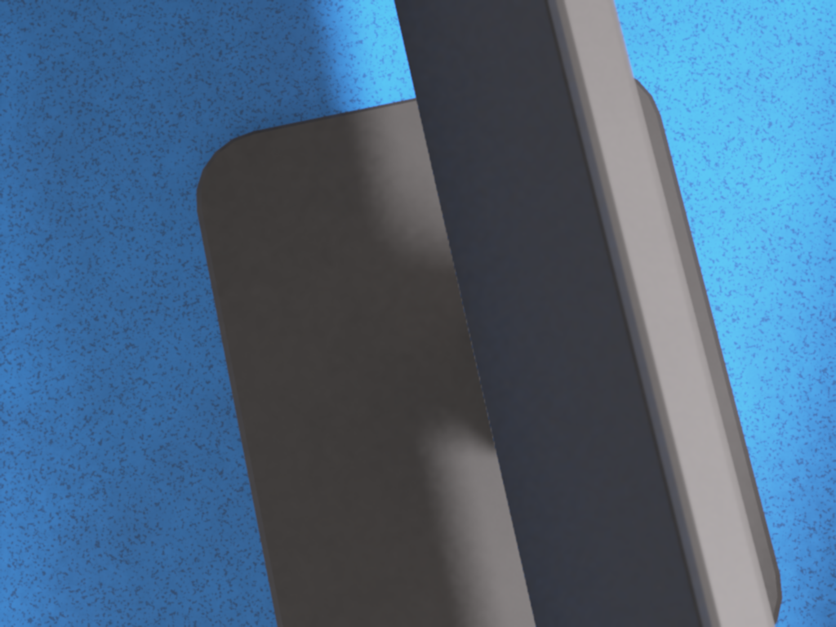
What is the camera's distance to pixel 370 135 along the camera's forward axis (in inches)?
28.60

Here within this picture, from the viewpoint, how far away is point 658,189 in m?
0.278

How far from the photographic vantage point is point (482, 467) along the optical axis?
69.5 centimetres

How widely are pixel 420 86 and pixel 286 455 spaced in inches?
5.92

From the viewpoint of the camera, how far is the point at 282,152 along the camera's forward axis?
0.725 m

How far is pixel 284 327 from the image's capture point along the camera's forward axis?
2.326ft

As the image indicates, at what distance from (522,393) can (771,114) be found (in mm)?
294

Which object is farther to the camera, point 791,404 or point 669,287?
point 791,404

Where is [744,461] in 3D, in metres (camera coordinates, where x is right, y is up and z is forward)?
(0.112, -0.051, 0.694)

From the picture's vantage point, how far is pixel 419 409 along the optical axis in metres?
0.701

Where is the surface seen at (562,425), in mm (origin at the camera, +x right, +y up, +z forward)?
(29, -22, 399)

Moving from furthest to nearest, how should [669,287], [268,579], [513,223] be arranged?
1. [268,579]
2. [513,223]
3. [669,287]

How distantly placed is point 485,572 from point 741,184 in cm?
16.9

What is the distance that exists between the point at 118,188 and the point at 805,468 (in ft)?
0.866

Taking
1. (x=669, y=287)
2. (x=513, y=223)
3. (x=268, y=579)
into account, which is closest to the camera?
(x=669, y=287)

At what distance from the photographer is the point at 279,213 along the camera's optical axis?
0.720m

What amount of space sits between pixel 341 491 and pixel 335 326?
5.9 cm

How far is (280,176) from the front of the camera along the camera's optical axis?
72.3 centimetres

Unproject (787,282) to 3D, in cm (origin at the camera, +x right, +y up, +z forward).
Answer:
(13.1, 1.1, 72.1)

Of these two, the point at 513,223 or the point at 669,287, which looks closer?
the point at 669,287

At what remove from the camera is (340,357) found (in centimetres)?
70.6

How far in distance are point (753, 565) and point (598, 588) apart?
0.434 ft
